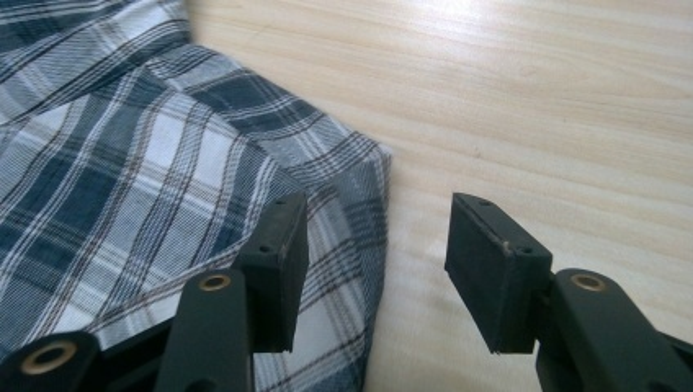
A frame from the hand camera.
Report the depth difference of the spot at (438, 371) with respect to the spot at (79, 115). about -5.5 centimeters
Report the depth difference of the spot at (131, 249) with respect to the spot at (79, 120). about -4.6 centimeters
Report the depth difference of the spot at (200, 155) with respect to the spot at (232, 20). about -4.1 centimeters
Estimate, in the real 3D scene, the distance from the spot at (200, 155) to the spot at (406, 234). about 9.2 centimeters
